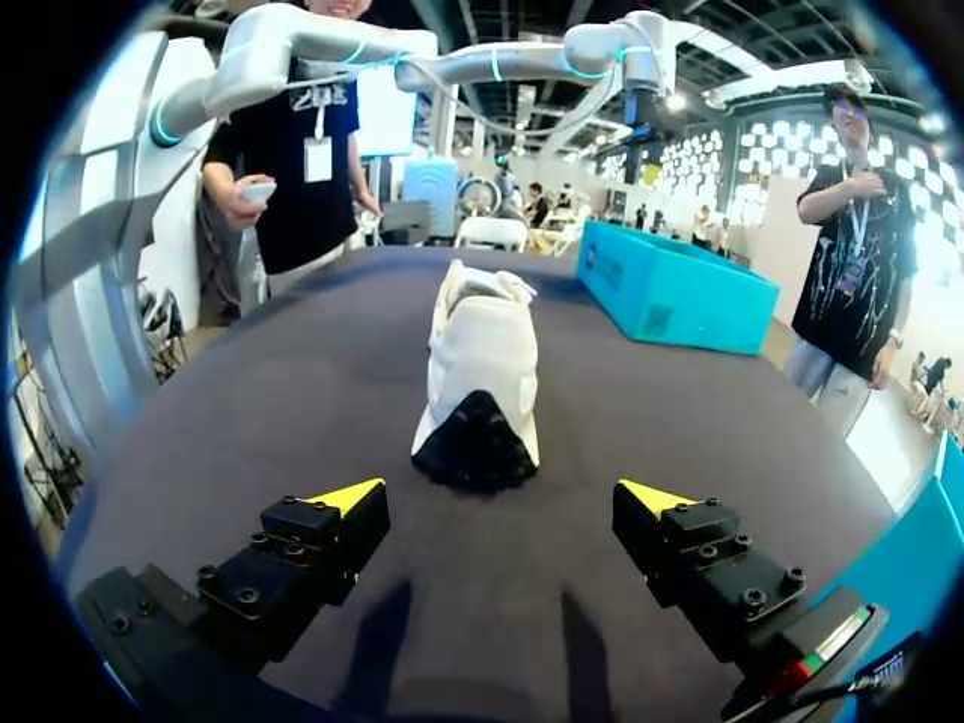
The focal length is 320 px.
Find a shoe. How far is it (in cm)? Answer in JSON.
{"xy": [482, 371], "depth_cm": 16.8}
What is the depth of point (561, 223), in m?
2.605
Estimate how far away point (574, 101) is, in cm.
535.1
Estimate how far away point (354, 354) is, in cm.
33.9
